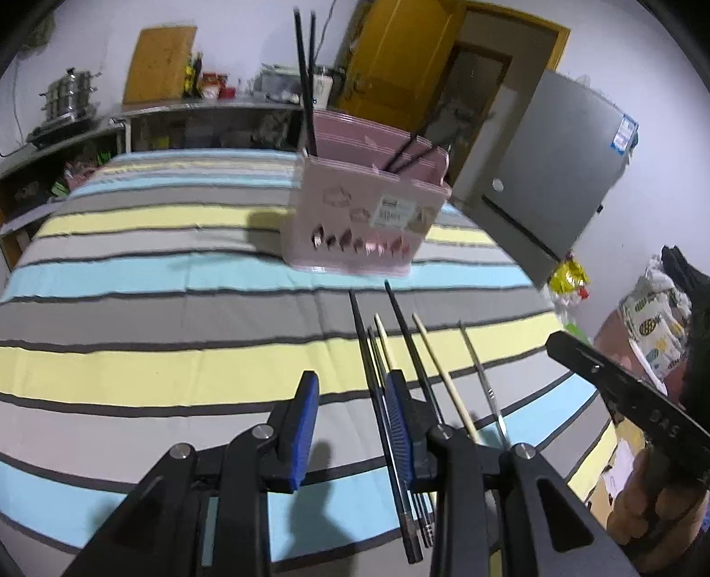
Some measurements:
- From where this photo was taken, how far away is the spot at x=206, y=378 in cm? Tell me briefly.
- 16.0 cm from the camera.
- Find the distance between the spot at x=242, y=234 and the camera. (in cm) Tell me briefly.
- Approximately 28.0 cm.
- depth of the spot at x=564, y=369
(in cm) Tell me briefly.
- About 28.4 cm from the camera.
